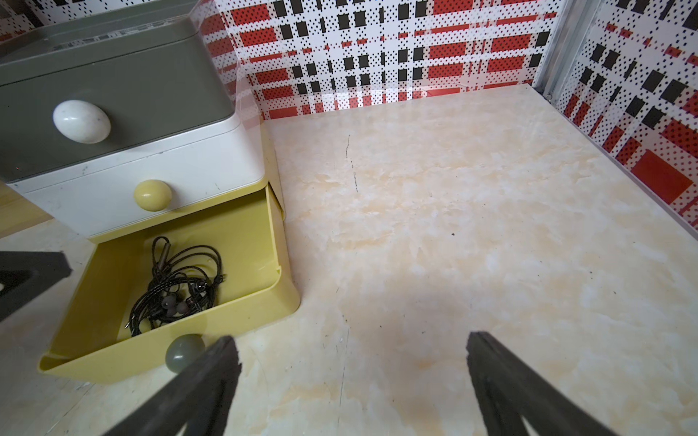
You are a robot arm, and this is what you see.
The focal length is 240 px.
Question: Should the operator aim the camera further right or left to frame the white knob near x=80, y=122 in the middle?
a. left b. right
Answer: a. left

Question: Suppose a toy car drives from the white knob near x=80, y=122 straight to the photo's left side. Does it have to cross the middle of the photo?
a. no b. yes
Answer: a. no

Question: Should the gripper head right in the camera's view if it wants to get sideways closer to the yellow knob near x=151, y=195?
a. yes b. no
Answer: b. no

